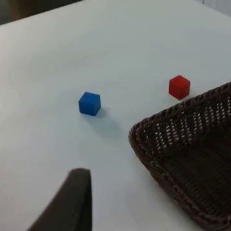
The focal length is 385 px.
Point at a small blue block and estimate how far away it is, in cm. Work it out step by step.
Location: (89, 103)
Endpoints: (78, 101), (100, 106)
Span in pixels = √((100 − 78)² + (106 − 101)²) = 23 px
Actual span ≈ 4.1 cm
Depth = focal length × actual span / span in pixels = 385 × 4.1 / 23 = 68.6 cm
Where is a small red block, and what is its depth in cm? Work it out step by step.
Location: (179, 87)
Endpoints: (178, 99), (180, 75)
Span in pixels = √((180 − 178)² + (99 − 75)²) = 24 px
Actual span ≈ 4.3 cm
Depth = focal length × actual span / span in pixels = 385 × 4.3 / 24 = 69.0 cm
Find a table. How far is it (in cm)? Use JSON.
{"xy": [19, 60], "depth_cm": 83.2}
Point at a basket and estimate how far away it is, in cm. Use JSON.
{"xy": [216, 161], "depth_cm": 57.4}
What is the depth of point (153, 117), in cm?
57.0
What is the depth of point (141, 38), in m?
0.892
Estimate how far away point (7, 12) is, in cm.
140.6
